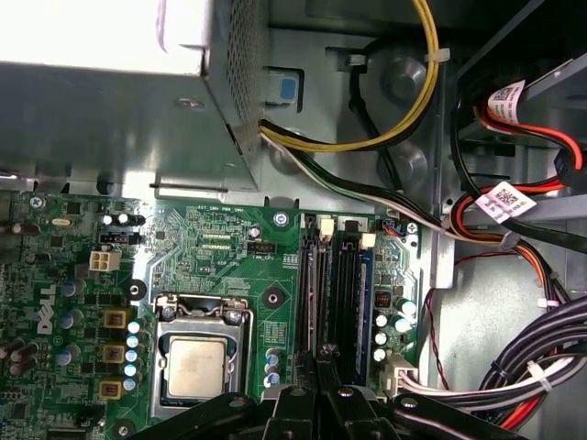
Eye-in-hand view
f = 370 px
Prompt: distance camera the processor socket at (197, 366)
Measure in cm.
Response: ~19.0 centimeters.

Prompt: Give me the range from the camera to the metal power supply box at (118, 82). Measure in cm.
Response: ~6.4 centimeters.

Prompt: What's the distance to the spot at pixel (206, 353) from the camera position? Measure in cm.
Response: ~19.0 centimeters.

Prompt: Please report the distance between the lens and the spot at pixel (72, 252). Measure in cm.
Response: ~19.6 centimeters.

Prompt: what is distance between the metal power supply box at (118, 82) and the spot at pixel (206, 353)
Measure in cm.
Response: ~15.7 centimeters.

Prompt: Tell me how far into the scene the spot at pixel (353, 108) sits, measured from the camera. Measure in cm.
Response: ~21.4 centimeters.

Prompt: How far is the spot at pixel (27, 101) from where the picture was taken? Measure in cm.
Response: ~7.7 centimeters.

